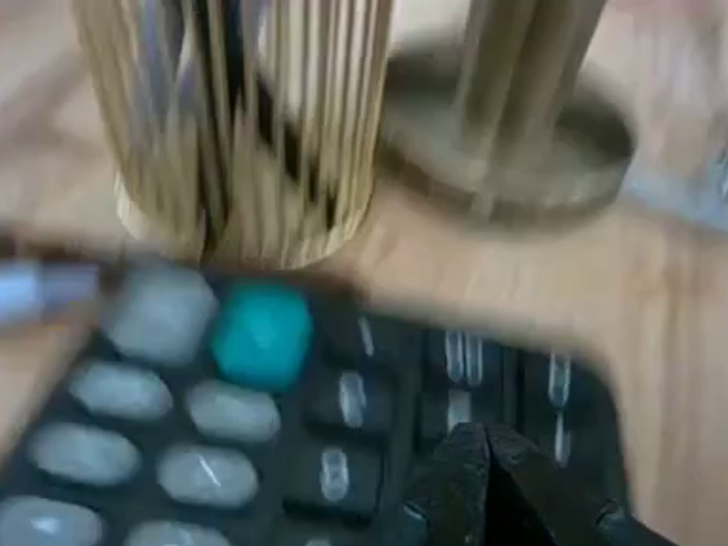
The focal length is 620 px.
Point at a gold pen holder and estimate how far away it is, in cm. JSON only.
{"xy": [236, 78], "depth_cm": 13.1}
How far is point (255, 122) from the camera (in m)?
0.14
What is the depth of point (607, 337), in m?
0.18
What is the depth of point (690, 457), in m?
0.16
